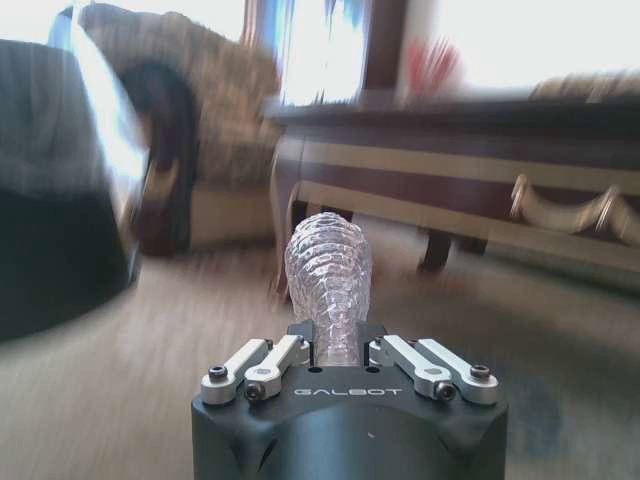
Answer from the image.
point 639,222 depth value:
46.0 cm
point 144,77 depth from viewpoint:
114.6 cm
sensor-to-point 158,148 distance:
120.9 cm
dist point 639,222 to point 144,77:
121.5 cm
